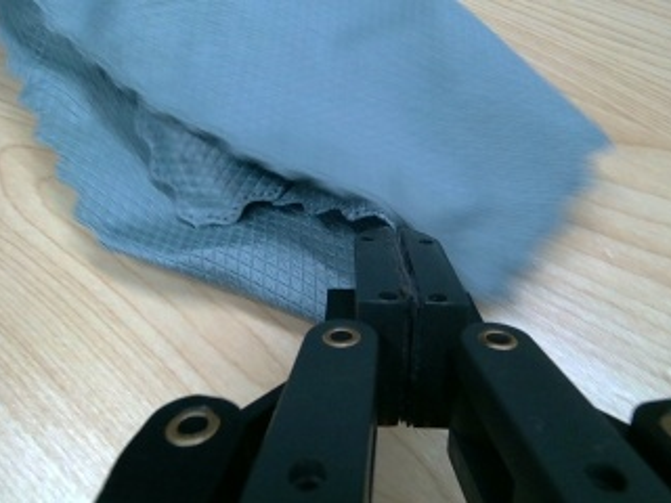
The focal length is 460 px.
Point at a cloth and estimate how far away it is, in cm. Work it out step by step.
Location: (258, 126)
Endpoints: (59, 159), (586, 159)
Size in the image = 586 − 59 = 527 px
Actual size ≈ 14.4 cm
Distance from the camera = focal length × actual size / size in the image = 460 × 14.4 / 527 = 12.6 cm
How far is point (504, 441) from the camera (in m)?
0.056
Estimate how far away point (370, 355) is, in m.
0.067
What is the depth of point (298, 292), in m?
0.098
